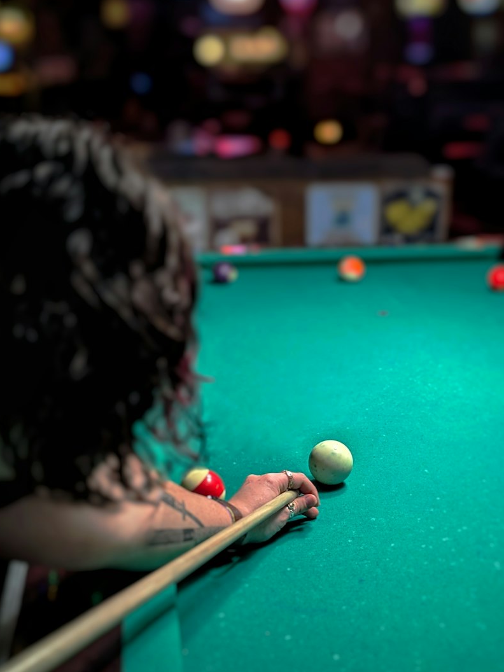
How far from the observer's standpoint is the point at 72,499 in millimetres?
928

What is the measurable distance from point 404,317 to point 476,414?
82 cm

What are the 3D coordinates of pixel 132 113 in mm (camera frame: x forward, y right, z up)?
(10004, -1602, 2983)

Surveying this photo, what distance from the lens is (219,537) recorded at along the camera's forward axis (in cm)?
101

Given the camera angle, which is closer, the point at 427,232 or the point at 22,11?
the point at 427,232

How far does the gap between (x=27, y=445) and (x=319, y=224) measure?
466 centimetres

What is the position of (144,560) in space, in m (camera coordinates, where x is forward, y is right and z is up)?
(1.00, -0.15, -0.31)

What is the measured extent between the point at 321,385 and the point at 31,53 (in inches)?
390

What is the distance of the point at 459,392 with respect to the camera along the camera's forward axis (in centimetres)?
179

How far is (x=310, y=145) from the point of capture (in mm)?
9480

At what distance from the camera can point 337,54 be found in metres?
10.3

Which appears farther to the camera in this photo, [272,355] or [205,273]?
[205,273]

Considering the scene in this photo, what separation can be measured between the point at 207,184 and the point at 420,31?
637 centimetres

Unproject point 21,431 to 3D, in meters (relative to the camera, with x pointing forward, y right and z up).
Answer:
(0.90, -0.28, -0.12)

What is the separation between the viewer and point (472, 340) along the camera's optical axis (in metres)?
2.21

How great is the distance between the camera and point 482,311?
2.52 m

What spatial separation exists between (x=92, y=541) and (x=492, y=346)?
1.55 m

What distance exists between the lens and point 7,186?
0.85 meters

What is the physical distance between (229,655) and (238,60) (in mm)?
10222

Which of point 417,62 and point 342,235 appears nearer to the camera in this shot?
point 342,235

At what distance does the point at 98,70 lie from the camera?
34.1 ft

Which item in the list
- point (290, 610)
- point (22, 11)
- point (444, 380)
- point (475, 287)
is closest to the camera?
point (290, 610)

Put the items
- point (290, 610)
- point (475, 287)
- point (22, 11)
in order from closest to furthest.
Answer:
point (290, 610) < point (475, 287) < point (22, 11)
